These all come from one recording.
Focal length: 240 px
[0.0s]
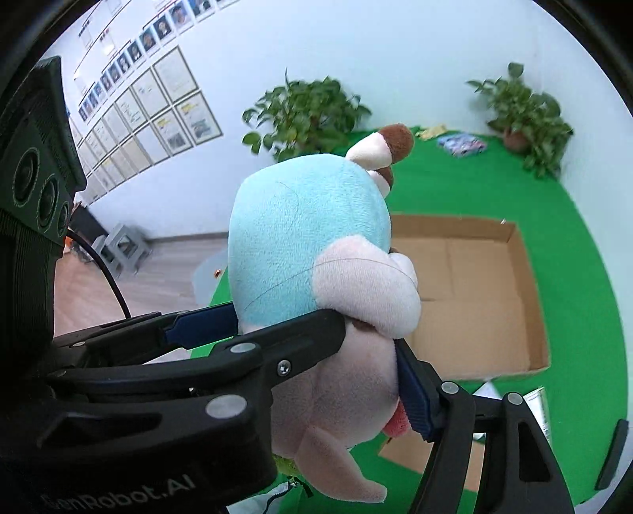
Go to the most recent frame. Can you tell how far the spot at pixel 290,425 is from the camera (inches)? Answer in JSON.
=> {"answer_in": 3.4}
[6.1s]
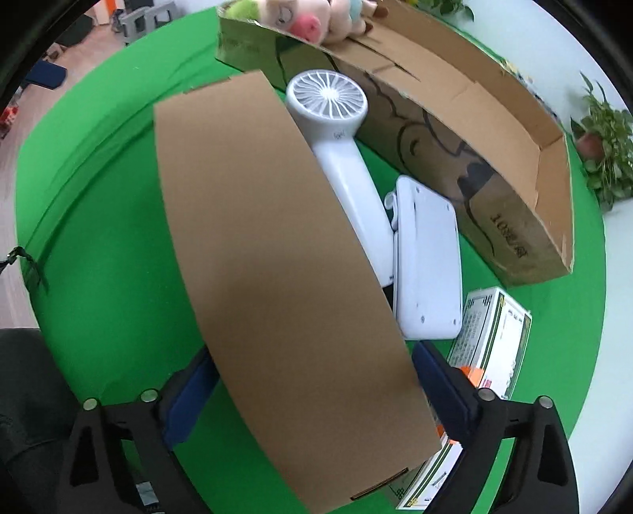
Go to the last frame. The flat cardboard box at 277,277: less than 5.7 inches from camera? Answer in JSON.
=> {"answer": true}
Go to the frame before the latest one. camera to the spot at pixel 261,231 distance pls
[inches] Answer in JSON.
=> {"answer_in": 4.1}
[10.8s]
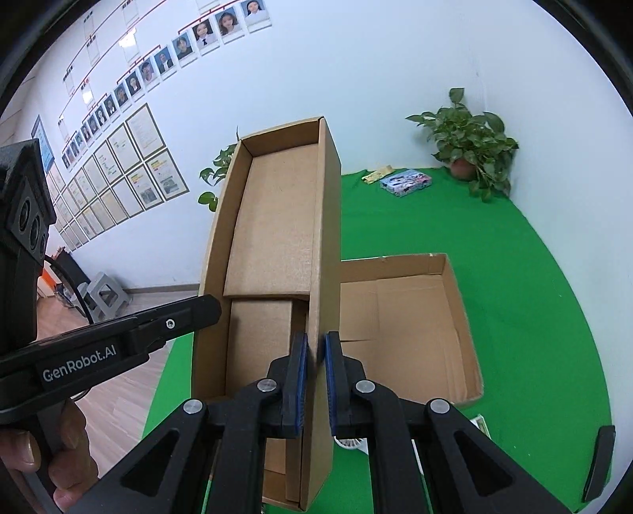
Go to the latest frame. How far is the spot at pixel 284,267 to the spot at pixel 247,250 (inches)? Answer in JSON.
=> {"answer_in": 1.4}
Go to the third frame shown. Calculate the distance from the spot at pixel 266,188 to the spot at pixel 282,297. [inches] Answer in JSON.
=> {"answer_in": 3.9}
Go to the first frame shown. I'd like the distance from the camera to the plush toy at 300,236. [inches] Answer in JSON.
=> {"answer_in": 4.0}
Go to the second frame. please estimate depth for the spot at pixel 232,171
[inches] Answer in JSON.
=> {"answer_in": 4.0}
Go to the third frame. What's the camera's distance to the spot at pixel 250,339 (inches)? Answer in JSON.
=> {"answer_in": 6.0}
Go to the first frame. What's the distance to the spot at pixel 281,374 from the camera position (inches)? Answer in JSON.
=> {"answer_in": 2.8}
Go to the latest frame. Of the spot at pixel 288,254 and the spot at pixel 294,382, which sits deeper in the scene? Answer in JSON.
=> {"answer": "spot at pixel 288,254"}
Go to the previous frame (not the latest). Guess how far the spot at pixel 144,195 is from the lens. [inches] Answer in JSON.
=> {"answer_in": 5.9}
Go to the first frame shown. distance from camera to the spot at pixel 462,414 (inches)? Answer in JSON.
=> {"answer_in": 2.2}
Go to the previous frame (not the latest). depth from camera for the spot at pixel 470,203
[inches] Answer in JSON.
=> {"answer_in": 6.2}
